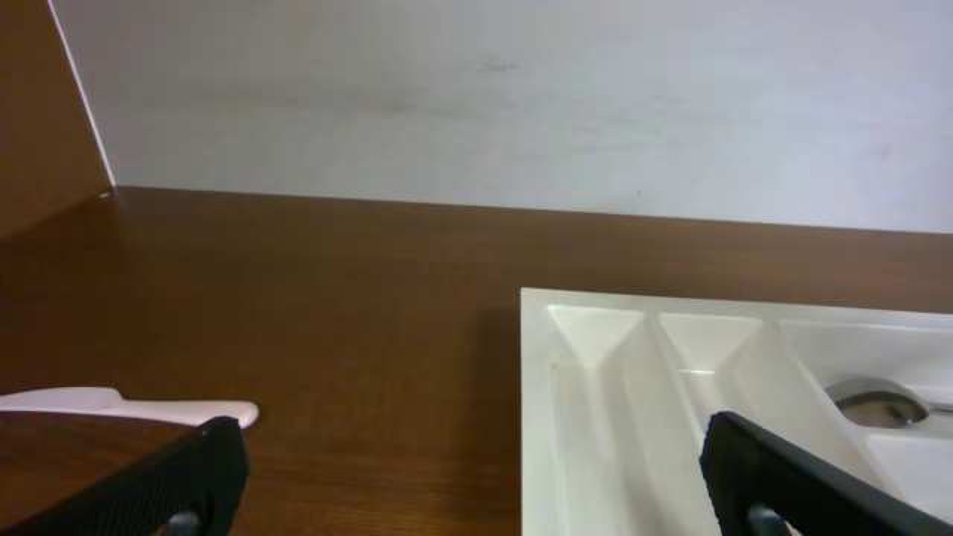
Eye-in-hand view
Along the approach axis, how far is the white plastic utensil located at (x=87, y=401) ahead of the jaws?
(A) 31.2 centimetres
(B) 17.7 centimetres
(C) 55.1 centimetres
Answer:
B
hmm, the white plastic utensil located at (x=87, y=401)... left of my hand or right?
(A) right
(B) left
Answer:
B
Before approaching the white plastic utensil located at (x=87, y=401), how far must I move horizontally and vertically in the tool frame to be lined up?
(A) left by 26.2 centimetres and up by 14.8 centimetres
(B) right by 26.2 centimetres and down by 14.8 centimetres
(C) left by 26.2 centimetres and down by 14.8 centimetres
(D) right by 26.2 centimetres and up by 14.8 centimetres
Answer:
C
